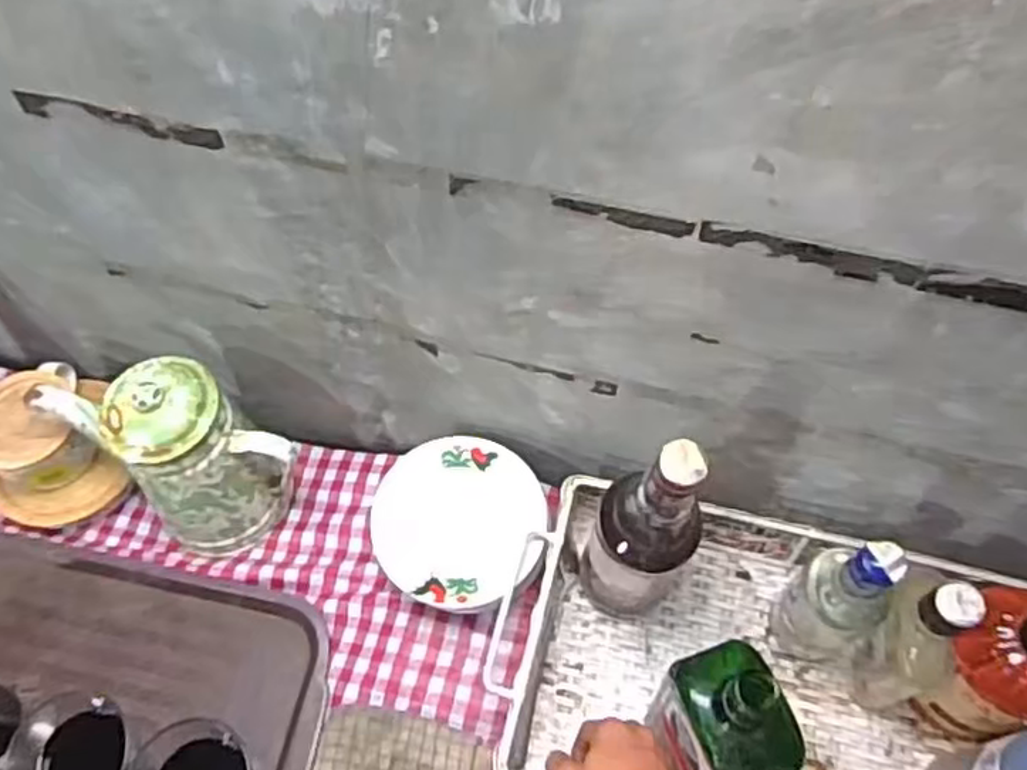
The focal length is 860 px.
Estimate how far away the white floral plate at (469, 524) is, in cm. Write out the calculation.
Endpoints: (368, 522), (549, 522)
True size: about 15.7 cm
Apparent size = 549 - 368 = 181 px
Depth = focal length * true size / apparent size = 860 * 15.7 / 181 = 74.6 cm
